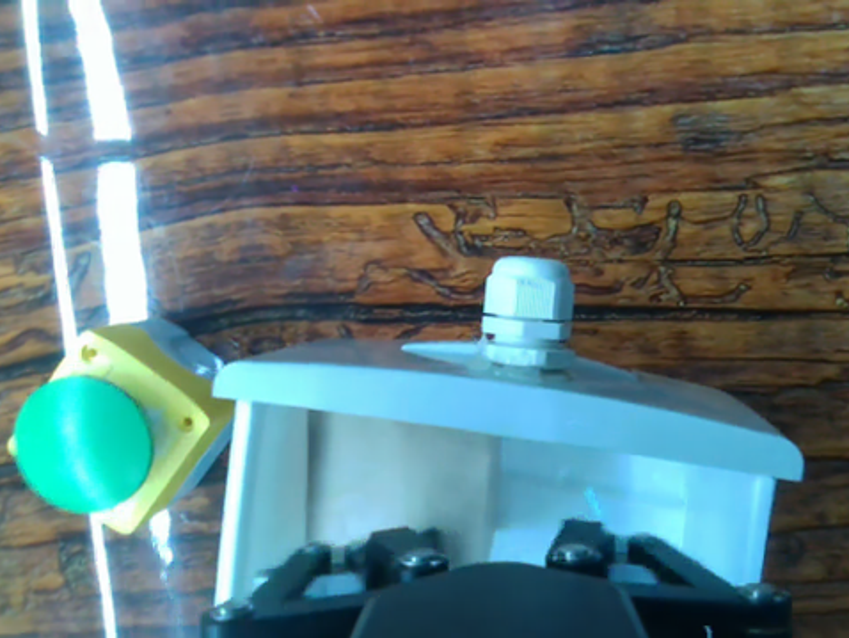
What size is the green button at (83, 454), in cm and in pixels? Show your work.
Actual size ≈ 5.8 cm
Edges: (83, 377), (83, 512)
Apparent size = 512 - 377 = 135 px
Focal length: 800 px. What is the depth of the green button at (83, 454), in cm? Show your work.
Distance from the camera = focal length · actual size / apparent size = 800 · 5.8 / 135 = 34.4 cm
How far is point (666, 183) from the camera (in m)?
0.41
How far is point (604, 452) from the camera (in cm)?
22.3
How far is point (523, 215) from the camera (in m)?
0.41
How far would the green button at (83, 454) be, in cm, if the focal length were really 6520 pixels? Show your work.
Distance from the camera = focal length · actual size / apparent size = 6520 · 5.8 / 135 = 280.1 cm
